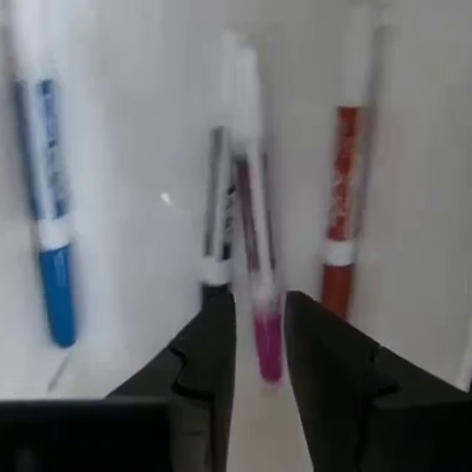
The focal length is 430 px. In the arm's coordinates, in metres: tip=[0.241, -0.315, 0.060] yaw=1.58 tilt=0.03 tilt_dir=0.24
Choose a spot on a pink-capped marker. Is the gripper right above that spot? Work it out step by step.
Pink-capped marker: at (257, 264)
Going straight down, the gripper lands at: (248, 233)
Gap right in the image: about 0.004 m
Gap up in the image: about -0.013 m
Image right, in the arm's axes = (cos(yaw), sin(yaw)) = (cos(1.58), sin(1.58)) = (-0.009, 1.000)
Image up, in the arm's axes = (-sin(yaw), cos(yaw)) = (-1.000, -0.009)
Move = gap right * image right + gap up * image up = 0.004 * (-0.009, 1.000) + (-0.013) * (-1.000, -0.009) = (0.013, 0.004) m
Goal = tip + move = (0.241, -0.315) + (0.013, 0.004) = (0.254, -0.311) m
Distance to move = sqrt(0.013^2 + 0.004^2) = 0.014 m
Lined up (within 0.02 m)? 0.014 < 0.02, so yes
